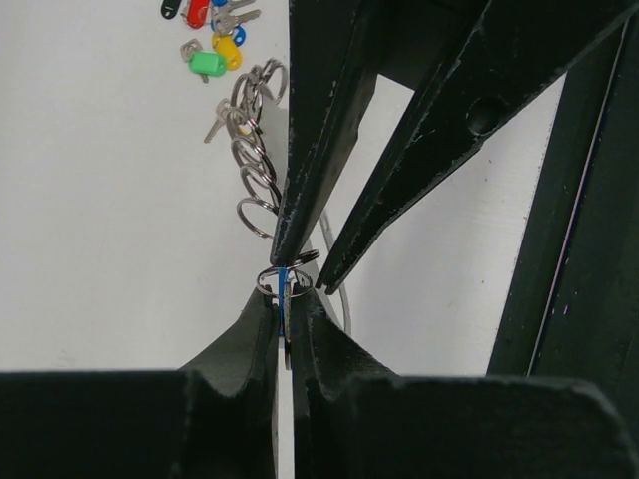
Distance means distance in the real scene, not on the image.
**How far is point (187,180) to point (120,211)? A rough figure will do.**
Around 10 cm.

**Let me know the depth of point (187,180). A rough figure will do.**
I'd estimate 48 cm.

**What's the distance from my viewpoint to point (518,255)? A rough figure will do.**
It's roughly 39 cm from the lens.

